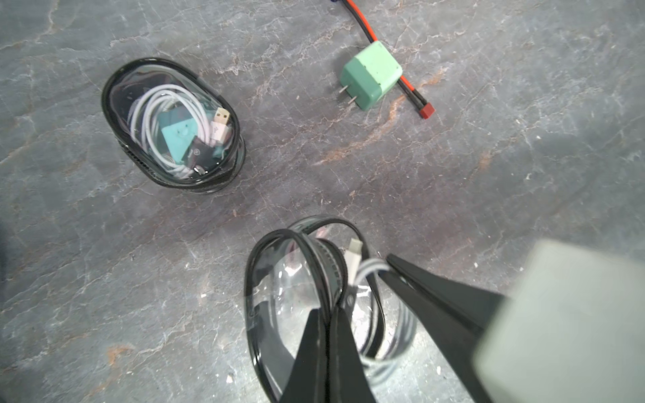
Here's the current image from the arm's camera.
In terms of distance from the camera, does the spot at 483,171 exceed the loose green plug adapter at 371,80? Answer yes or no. yes
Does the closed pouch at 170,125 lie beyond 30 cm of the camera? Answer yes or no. no
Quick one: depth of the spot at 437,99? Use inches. 9.7
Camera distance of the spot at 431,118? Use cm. 24.4
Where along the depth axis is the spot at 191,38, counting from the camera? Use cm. 21.7
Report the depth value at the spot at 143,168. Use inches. 6.8
